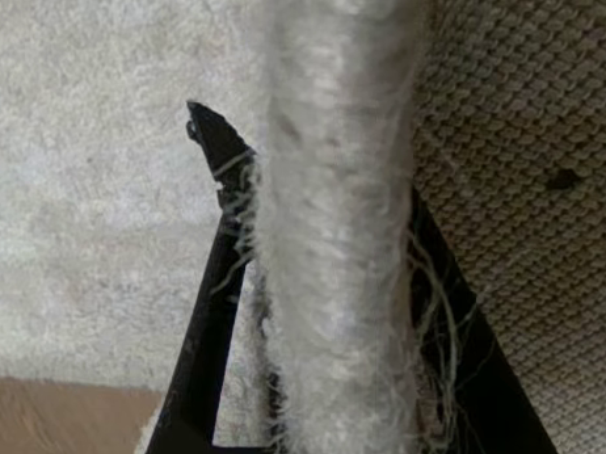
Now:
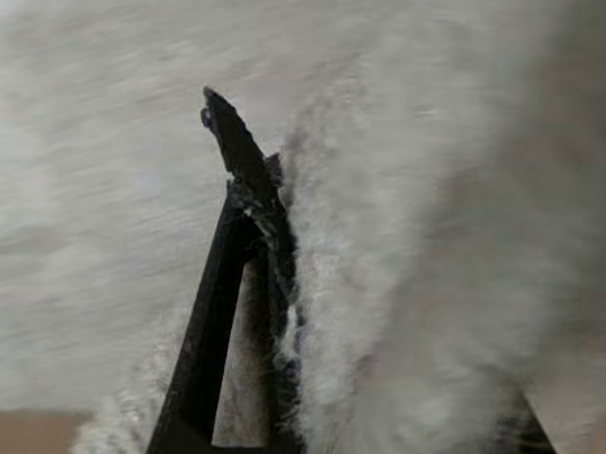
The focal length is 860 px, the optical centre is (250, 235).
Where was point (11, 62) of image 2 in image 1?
[245, 46]
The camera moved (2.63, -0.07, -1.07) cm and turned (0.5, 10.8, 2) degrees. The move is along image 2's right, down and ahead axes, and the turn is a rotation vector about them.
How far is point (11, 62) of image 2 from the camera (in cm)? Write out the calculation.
Match in image 1: (245, 46)
Lens distortion: small
Without the rotation = (245, 46) rotated by (-0.5, -10.8, -2) degrees = (74, 53)
Disparity in x = 74 - 11 = 63 px
Pixels from centre = 74 - 250 = -176 px
Depth = (focal length * move right - pixels from centre * move ahead) / disparity = (860 * 2.63 - (-176) * (-1.07)) / 63 = (2261.8 - 188.32) / 63 = 2073.48 / 63 = 32.9 cm
